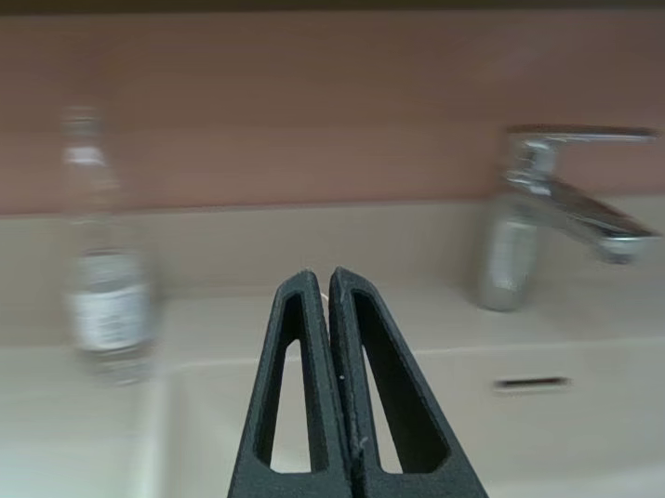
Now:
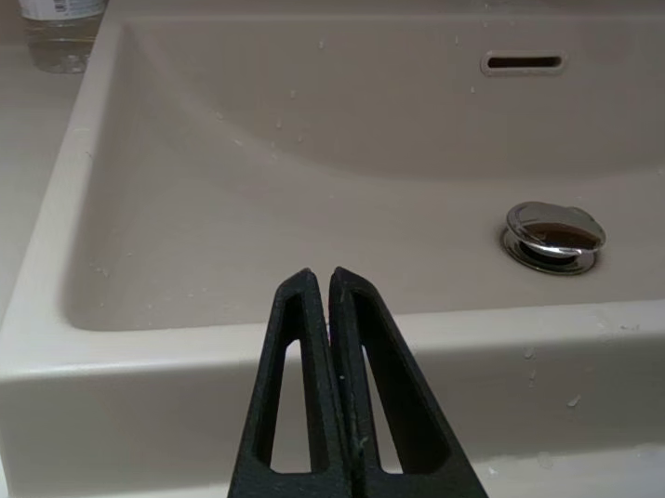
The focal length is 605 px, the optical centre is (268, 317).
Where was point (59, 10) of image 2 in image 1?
[112, 342]
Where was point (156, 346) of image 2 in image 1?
out of view
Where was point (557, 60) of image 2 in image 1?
[560, 380]
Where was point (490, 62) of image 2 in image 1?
[500, 384]
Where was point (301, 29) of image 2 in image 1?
hidden
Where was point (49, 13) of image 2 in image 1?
[104, 344]
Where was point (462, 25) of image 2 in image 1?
[472, 353]
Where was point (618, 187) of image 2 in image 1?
[631, 486]
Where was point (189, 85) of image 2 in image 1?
[227, 413]
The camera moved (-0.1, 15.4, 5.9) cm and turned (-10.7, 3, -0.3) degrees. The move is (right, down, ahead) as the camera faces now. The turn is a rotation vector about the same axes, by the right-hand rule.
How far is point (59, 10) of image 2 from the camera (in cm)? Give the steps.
Same point in image 1: (112, 342)
Lens distortion: small
With the camera's turn undone = (112, 342) rotated by (10.7, -3, 0.3) degrees = (76, 227)
Disparity in y = 227 - 10 = 217 px
Pixels from centre = 227 - 317 = -90 px
Depth = (focal length × move down - pixels from centre × move ahead) / disparity = (605 × 15.4 - (-90) × 5.9) / 217 = (9317 - (-531)) / 217 = 9848 / 217 = 45.4 cm
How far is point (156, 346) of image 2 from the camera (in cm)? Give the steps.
Same point in image 1: out of view, so can't triangulate
Depth ≈ 17.0 cm
